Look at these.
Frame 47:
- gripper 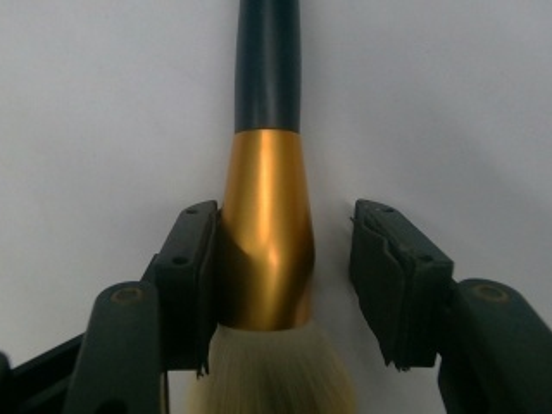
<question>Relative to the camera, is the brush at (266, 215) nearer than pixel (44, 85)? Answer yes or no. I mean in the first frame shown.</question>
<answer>yes</answer>
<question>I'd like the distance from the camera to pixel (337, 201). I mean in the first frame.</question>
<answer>Approximately 111 millimetres.</answer>
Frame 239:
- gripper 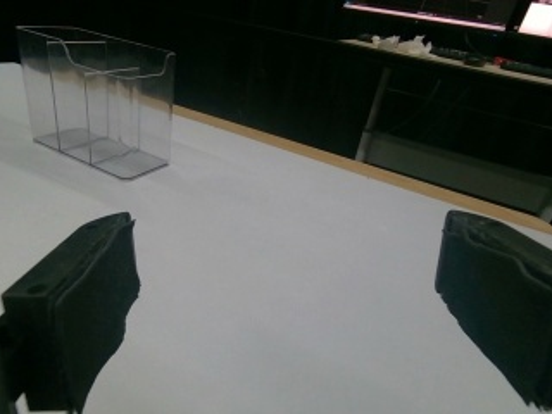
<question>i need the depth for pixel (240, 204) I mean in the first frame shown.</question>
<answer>81 millimetres.</answer>
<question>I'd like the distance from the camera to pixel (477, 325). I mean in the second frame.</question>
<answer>Its depth is about 82 millimetres.</answer>
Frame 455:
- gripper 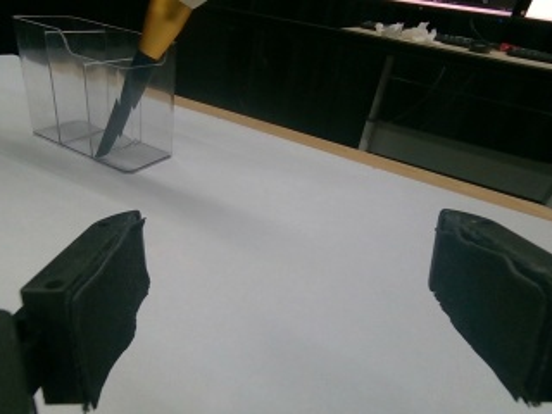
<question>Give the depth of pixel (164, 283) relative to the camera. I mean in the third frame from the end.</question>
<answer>Roughly 65 millimetres.</answer>
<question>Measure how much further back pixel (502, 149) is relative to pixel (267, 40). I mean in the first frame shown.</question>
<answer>The gap is 29 millimetres.</answer>
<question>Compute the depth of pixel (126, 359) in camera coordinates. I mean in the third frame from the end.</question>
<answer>Roughly 51 millimetres.</answer>
